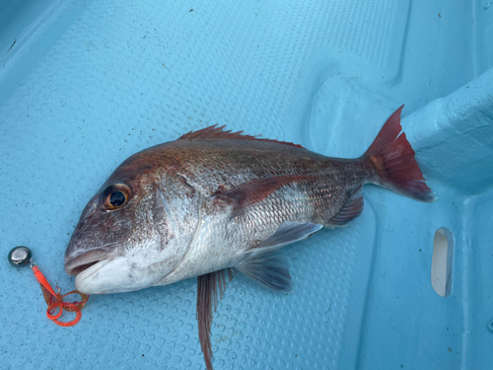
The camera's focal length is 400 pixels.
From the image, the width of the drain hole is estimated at 2.6 cm.
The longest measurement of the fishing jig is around 8.8 cm.
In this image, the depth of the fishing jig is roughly 35.4 cm.
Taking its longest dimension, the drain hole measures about 9.7 cm.
